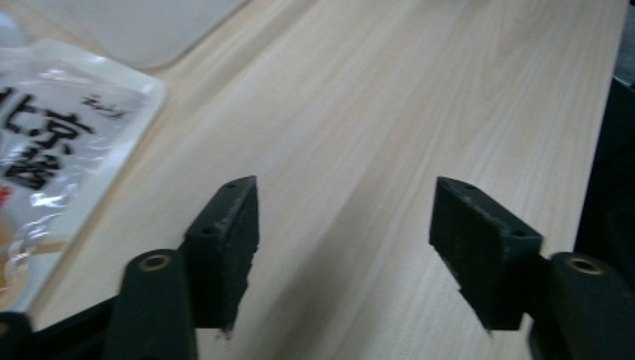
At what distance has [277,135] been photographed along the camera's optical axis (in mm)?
166

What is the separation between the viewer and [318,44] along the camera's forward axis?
0.634 feet

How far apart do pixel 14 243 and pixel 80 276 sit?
0.026m

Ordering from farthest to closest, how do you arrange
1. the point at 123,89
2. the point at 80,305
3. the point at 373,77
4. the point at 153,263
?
the point at 373,77 → the point at 123,89 → the point at 80,305 → the point at 153,263

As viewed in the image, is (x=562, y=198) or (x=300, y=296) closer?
(x=300, y=296)

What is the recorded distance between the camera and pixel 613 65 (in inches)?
8.56

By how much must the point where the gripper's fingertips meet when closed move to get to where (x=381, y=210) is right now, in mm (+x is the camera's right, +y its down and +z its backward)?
(21, 7, -42)

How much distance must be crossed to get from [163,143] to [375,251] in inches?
4.42

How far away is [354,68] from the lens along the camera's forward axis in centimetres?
18.9

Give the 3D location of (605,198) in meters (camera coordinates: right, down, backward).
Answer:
(0.209, 0.013, -0.234)

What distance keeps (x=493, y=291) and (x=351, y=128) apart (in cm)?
11.5

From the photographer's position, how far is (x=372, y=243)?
149mm

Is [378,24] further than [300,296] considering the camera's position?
Yes

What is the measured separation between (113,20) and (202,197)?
0.117 meters

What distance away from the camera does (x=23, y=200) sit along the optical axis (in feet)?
0.418

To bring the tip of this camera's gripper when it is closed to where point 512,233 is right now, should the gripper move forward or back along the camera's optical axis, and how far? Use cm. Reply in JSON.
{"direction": "back", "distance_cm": 4.4}

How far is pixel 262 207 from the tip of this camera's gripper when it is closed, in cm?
5.0

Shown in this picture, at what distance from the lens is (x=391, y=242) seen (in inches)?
5.91

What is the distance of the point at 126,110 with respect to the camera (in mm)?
157

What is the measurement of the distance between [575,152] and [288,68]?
17.0 centimetres

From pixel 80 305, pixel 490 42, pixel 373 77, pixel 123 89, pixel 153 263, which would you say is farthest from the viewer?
pixel 490 42

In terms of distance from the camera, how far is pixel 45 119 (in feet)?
0.456

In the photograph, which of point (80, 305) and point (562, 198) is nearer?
point (80, 305)

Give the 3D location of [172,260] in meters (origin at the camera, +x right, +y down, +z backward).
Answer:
(-0.029, 0.016, -0.066)

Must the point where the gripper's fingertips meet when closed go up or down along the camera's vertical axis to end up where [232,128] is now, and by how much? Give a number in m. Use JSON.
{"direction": "up", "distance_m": 0.034}

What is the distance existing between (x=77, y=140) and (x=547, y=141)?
24.1 centimetres

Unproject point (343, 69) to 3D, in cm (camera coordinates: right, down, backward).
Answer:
(1.5, -6.4, -18.8)
